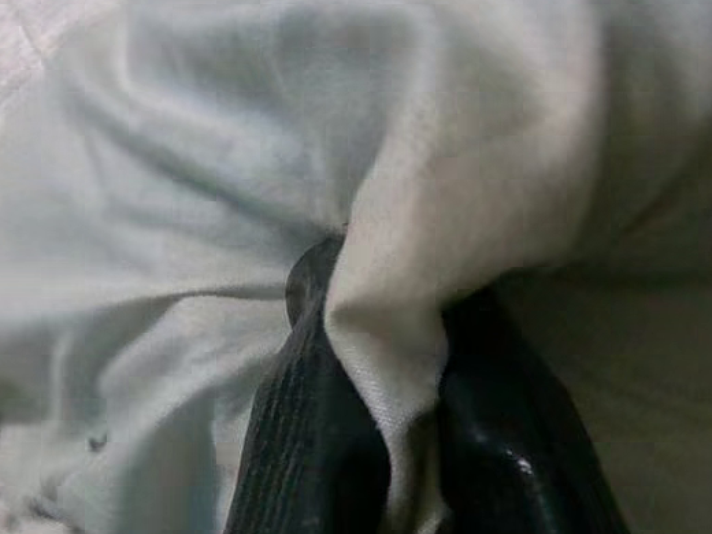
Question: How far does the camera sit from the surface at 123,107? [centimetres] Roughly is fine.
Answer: About 11cm

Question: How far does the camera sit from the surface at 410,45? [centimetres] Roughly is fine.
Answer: About 6cm

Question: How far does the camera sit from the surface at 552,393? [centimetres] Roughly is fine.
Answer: About 6cm

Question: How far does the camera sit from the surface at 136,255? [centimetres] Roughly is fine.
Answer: About 11cm

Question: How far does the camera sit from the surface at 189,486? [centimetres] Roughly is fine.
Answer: About 10cm

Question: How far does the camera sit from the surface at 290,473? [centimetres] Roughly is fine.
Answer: About 6cm

